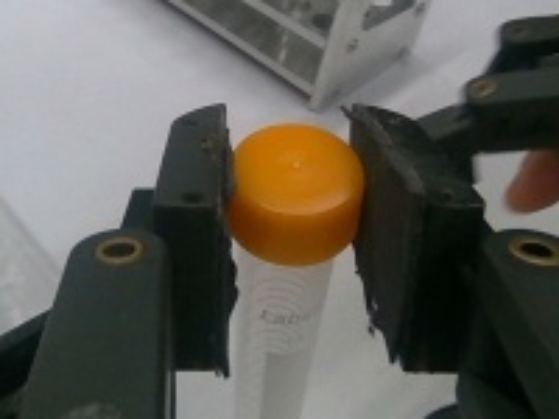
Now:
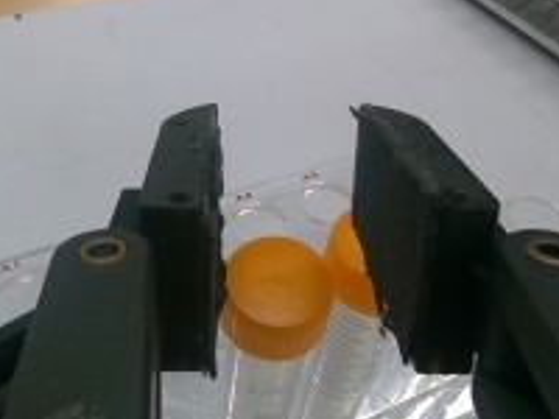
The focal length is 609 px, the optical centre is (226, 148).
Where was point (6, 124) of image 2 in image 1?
out of view
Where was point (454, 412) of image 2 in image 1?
hidden
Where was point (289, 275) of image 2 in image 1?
moved
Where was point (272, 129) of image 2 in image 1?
out of view
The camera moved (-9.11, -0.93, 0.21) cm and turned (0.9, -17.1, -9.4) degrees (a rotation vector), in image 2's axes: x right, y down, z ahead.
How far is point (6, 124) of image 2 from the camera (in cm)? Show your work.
Match in image 1: out of view, so can't triangulate
Estimated depth ≈ 31.7 cm
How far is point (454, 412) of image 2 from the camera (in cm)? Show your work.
Match in image 1: hidden, so can't triangulate
Estimated depth ≈ 21.2 cm
